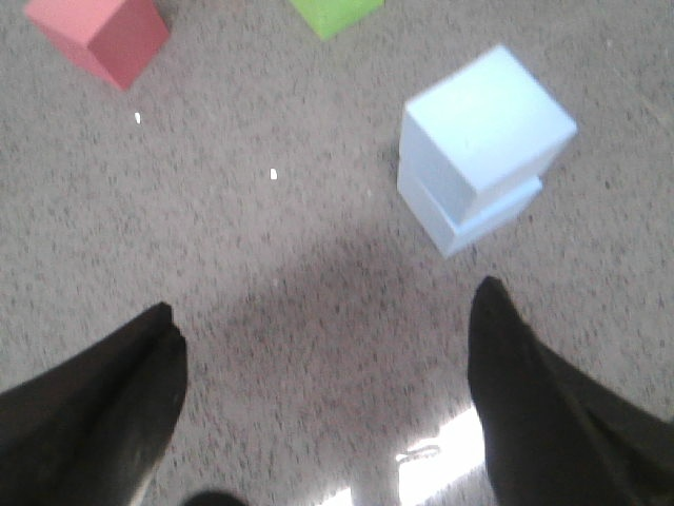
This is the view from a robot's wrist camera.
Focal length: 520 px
1. How far away from the viewer does the spot at pixel (x=575, y=102) sit (millimeters)? Digits only.
377
2. depth from camera for the spot at pixel (x=296, y=124)
(Unit: millimeters) Digits only.
388
3. Distance of the spot at pixel (x=360, y=137) from the lens (millimeters)? Digits only.
381
4. How far is the spot at pixel (x=401, y=474) from me, looking through this camera (millimeters)? Digits only.
314
5. How far do you reckon the spot at pixel (x=401, y=474) is from the spot at pixel (x=31, y=411) (millimeters)? Digits only.
286
6. From this vantage point, how far off is the spot at pixel (x=225, y=269) (millimeters)? Digits only.
359
7. How far into the scene is the spot at pixel (x=31, y=411), counting from the camera (millimeters)? Digits only.
69
